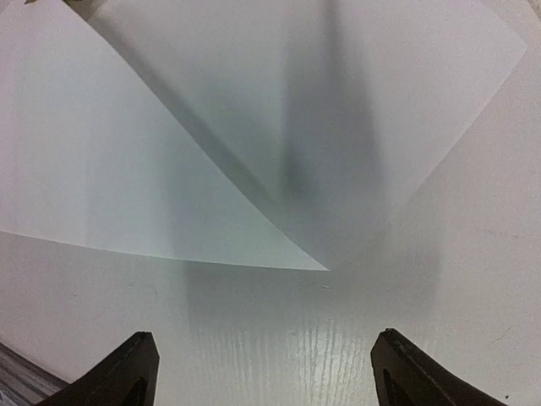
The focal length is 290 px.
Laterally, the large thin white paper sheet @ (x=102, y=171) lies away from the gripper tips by 11.7 cm left.
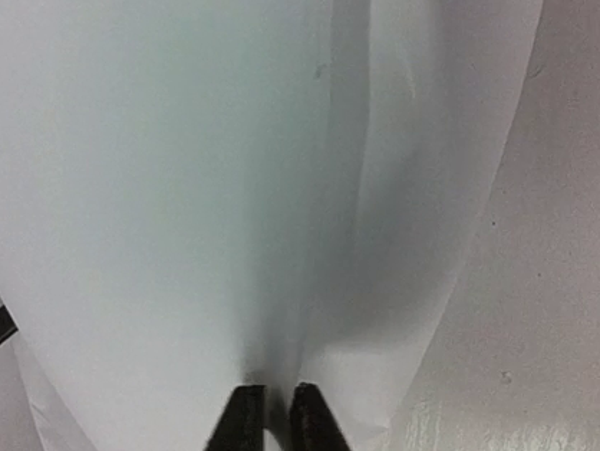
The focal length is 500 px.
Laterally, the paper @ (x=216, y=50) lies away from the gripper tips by 2.0 cm left.
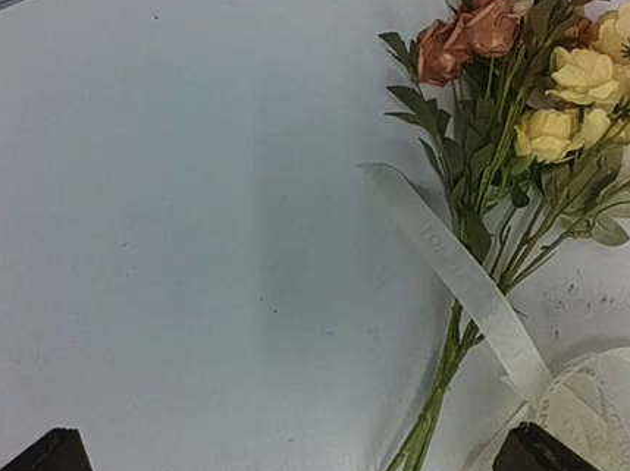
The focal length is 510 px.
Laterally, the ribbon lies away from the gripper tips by 21.9 cm right.
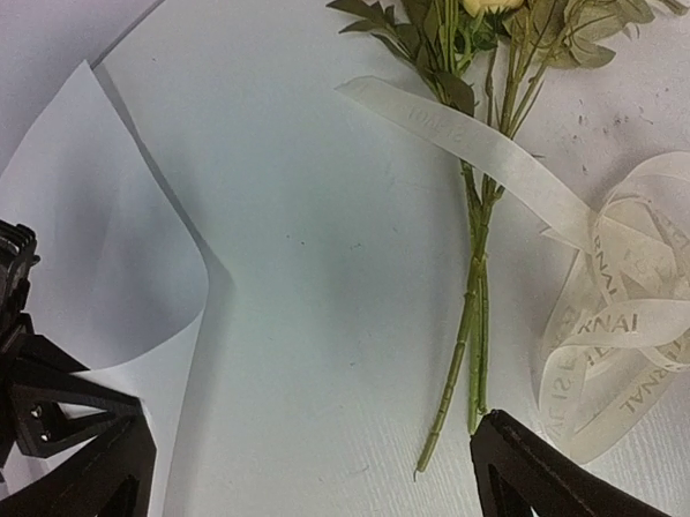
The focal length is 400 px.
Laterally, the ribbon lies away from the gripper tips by 14.1 cm right.
